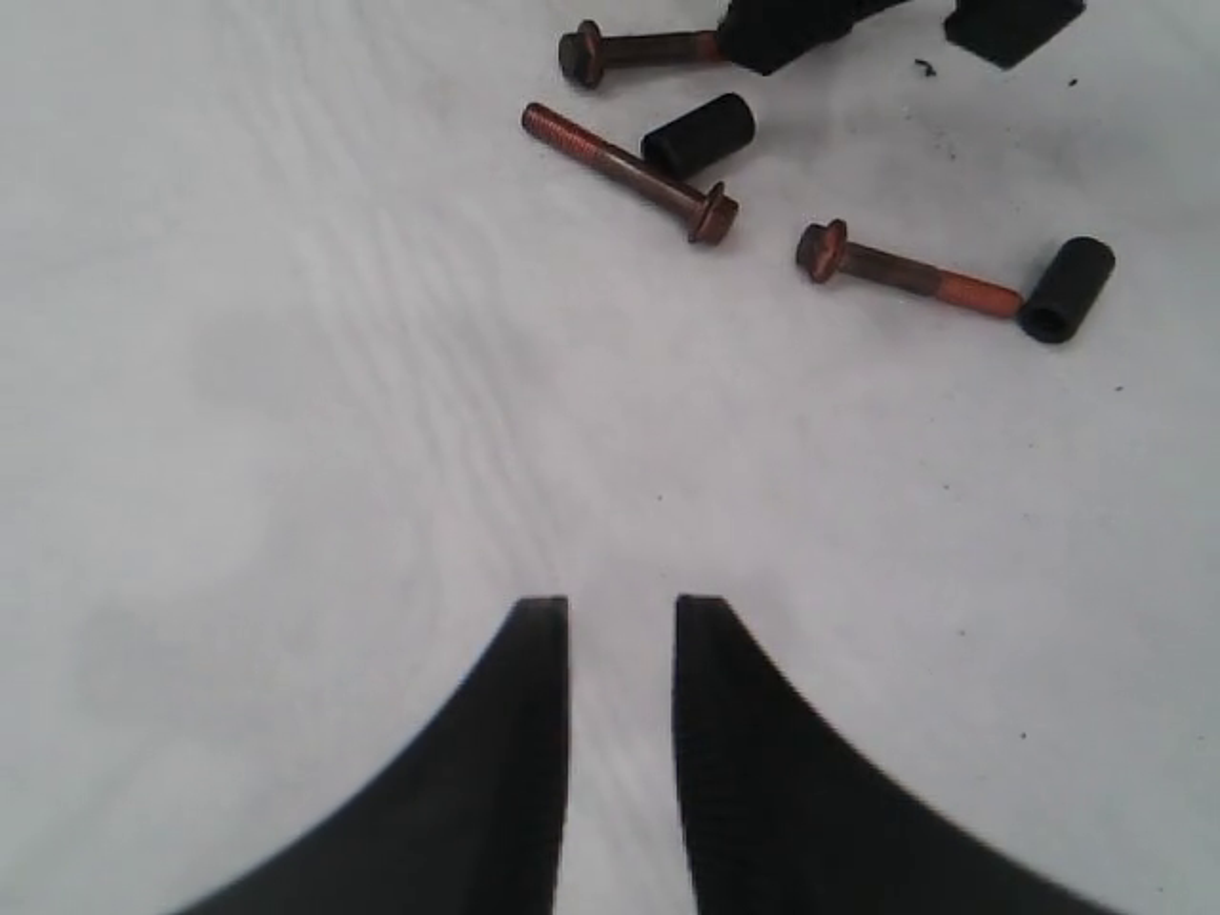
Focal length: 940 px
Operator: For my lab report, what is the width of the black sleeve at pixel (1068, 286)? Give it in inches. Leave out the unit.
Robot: 0.7
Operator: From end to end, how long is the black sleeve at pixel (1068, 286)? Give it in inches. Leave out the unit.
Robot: 1.5
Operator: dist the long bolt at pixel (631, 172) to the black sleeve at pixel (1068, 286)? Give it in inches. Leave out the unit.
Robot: 5.5
